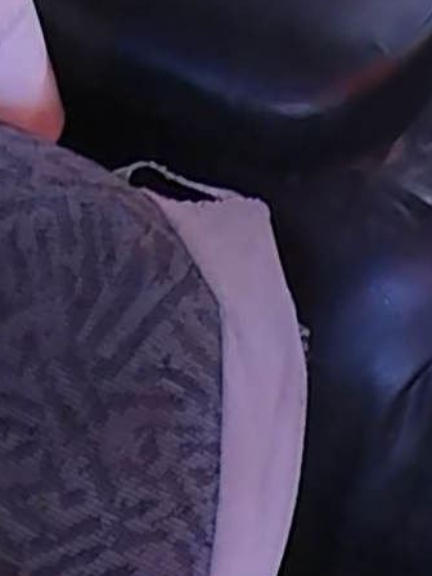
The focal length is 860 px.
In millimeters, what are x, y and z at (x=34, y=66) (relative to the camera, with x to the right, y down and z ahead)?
(-89, -107, 451)

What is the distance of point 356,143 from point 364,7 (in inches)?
2.93

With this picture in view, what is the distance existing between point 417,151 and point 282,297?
20.9 cm

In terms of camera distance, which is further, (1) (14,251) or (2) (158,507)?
(1) (14,251)

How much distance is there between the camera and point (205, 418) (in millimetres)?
333

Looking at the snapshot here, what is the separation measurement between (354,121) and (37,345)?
222 mm

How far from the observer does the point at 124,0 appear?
486mm

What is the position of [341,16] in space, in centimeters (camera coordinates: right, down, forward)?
(6.7, -14.1, 48.0)

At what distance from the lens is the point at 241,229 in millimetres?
390

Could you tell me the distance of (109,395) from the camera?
33.5cm

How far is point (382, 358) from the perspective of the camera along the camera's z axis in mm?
509

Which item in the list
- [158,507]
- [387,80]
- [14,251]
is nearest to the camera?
[158,507]

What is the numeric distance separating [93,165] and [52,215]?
34 mm

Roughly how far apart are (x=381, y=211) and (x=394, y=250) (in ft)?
0.078

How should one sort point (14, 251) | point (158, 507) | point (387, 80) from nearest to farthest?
point (158, 507)
point (14, 251)
point (387, 80)

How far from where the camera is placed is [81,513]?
0.314 meters

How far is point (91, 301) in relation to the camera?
350mm

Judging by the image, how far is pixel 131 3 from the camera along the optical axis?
487mm

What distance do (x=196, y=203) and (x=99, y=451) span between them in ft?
0.430

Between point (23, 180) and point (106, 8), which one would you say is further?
point (106, 8)

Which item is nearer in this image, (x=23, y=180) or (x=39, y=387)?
(x=39, y=387)

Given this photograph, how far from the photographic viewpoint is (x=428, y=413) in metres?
0.519

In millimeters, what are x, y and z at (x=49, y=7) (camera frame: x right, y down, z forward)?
(-84, -140, 472)
